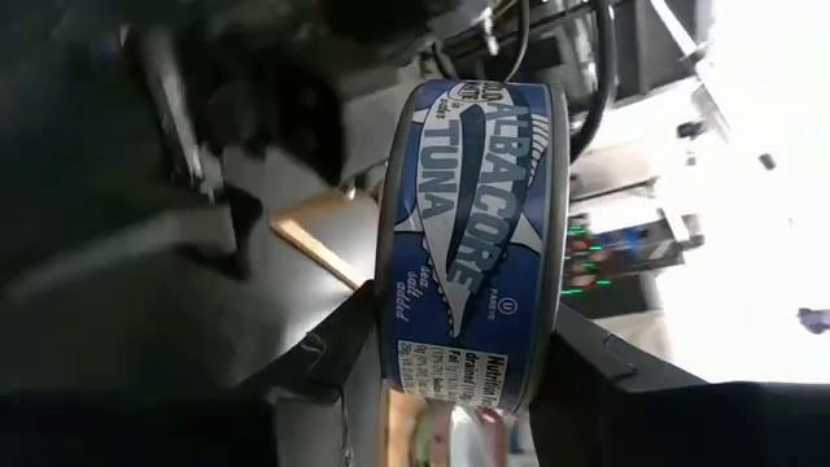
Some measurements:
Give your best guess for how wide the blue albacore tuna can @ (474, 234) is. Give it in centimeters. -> The blue albacore tuna can @ (474, 234): about 3.5 centimeters.
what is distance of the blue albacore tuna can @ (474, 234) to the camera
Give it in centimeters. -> About 7.9 centimeters from the camera.
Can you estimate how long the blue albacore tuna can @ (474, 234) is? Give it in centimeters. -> It's 7.1 centimeters long.
